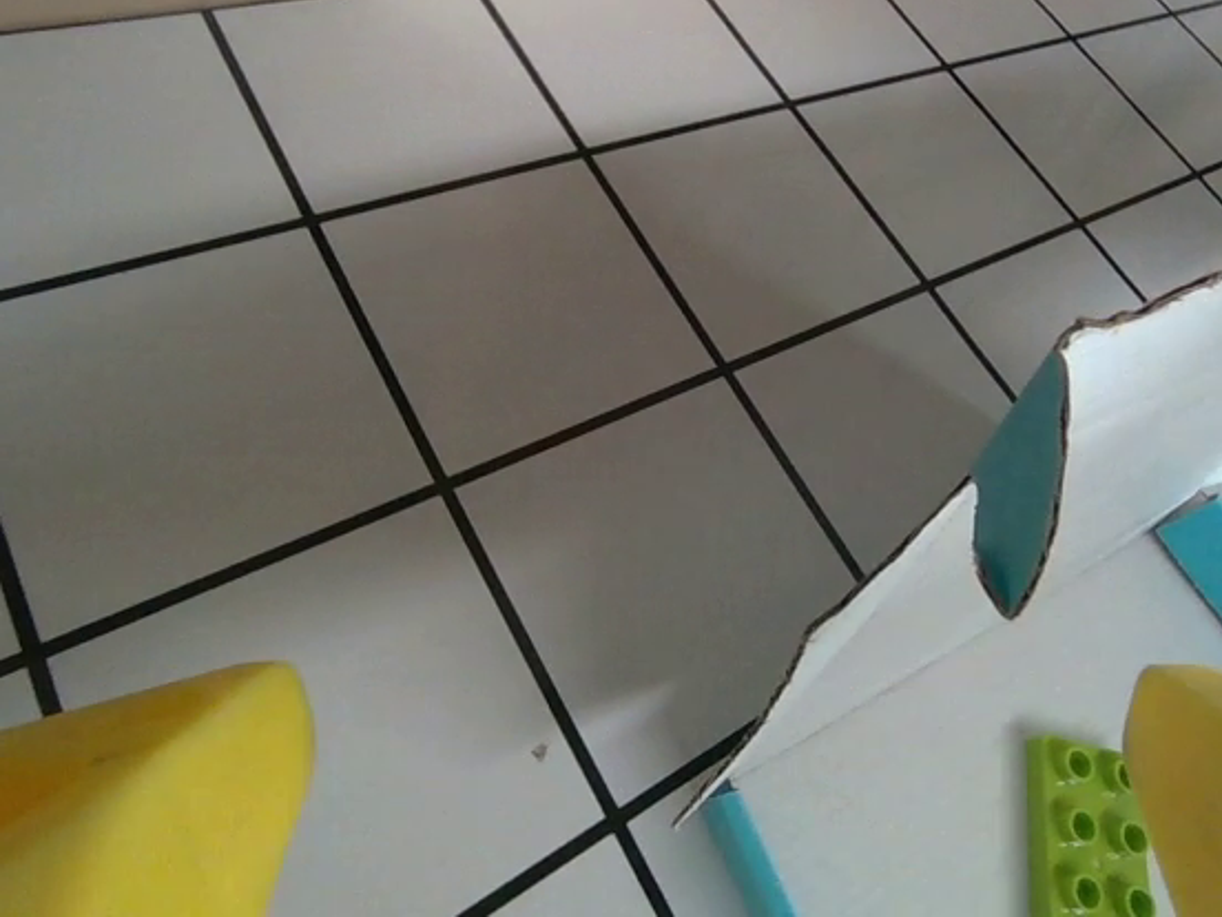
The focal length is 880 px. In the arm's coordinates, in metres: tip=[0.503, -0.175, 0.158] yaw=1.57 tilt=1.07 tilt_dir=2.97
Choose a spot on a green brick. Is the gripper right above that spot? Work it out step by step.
Green brick: pixel (1090, 845)
Where the gripper would land: (534, 847)
Error right in the image ~ 0.149 m
Error up in the image ~ 0.003 m
Image right, in the arm's axes = (cos(yaw), sin(yaw)) = (cos(1.57), sin(1.57)) = (0.001, 1.000)
Image up, in the arm's axes = (-sin(yaw), cos(yaw)) = (-1.000, 0.001)
Move = error right * image right + error up * image up = 0.149 * (0.001, 1.000) + 0.003 * (-1.000, 0.001) = (-0.003, 0.149) m
Target = tip + move = (0.503, -0.175) + (-0.003, 0.149) = (0.500, -0.026) m
Distance to move = sqrt((-0.003)**2 + 0.149**2) = 0.149 m
Lined up (within 0.02 m)? 0.149 >= 0.02, so no
